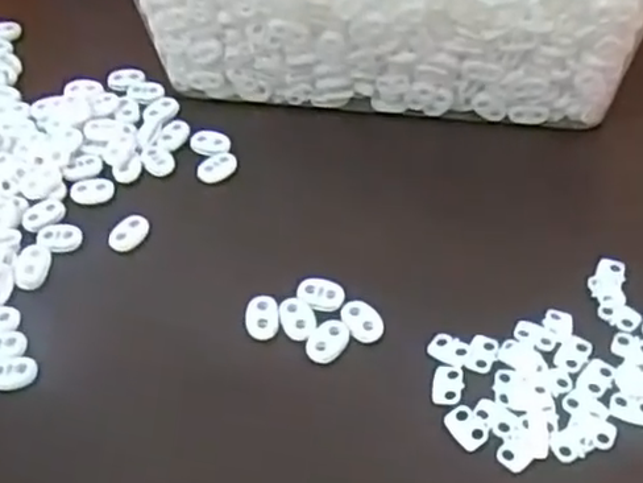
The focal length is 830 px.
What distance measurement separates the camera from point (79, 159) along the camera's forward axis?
17.99 inches

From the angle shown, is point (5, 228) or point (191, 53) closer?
point (5, 228)

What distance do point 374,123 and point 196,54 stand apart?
0.109 meters

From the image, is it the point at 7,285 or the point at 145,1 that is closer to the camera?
the point at 7,285

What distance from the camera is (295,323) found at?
1.254ft

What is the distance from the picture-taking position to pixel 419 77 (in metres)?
0.456

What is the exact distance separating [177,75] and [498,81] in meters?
0.185

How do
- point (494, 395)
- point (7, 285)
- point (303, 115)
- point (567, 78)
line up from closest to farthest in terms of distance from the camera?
point (494, 395) < point (7, 285) < point (567, 78) < point (303, 115)

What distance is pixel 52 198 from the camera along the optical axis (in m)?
0.440

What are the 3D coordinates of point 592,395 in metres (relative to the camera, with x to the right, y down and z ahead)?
(0.115, 0.065, 0.354)

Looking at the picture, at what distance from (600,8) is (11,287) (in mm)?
313

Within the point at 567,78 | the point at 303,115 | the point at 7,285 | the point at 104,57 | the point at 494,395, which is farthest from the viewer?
the point at 104,57

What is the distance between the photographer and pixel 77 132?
468 mm

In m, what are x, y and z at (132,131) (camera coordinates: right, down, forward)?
(-0.107, -0.062, 0.471)

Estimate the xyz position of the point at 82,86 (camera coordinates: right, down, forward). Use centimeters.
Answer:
(-14.1, -9.1, 49.1)

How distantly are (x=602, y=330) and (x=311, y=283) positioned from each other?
0.135 metres

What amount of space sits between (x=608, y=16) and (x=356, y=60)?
0.130 meters

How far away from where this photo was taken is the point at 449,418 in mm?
349

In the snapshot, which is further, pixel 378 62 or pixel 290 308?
pixel 378 62

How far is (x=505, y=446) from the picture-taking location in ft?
1.116

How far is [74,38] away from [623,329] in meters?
0.567

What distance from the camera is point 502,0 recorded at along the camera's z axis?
15.74 inches

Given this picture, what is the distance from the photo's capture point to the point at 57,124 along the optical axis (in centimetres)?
47.1
